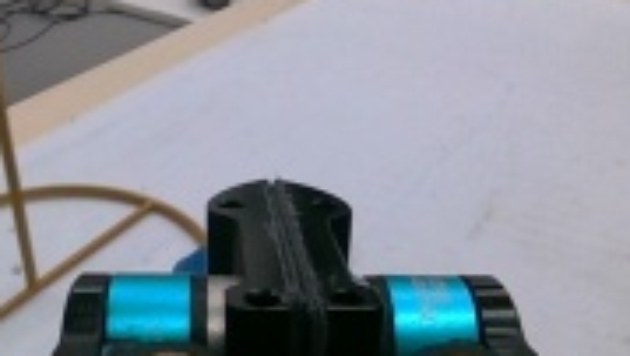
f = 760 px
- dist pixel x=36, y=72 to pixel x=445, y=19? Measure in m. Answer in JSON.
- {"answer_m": 1.667}
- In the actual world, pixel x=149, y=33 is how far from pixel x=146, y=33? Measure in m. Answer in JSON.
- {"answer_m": 0.011}
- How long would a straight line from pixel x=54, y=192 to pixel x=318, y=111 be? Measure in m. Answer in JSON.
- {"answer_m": 0.170}
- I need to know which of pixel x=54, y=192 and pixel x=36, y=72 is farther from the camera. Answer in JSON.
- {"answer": "pixel x=36, y=72"}
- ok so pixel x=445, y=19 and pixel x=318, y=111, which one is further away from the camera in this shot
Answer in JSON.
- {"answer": "pixel x=445, y=19"}
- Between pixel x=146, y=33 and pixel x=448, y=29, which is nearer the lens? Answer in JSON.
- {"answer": "pixel x=448, y=29"}
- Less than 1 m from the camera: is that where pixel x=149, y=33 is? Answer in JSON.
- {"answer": false}
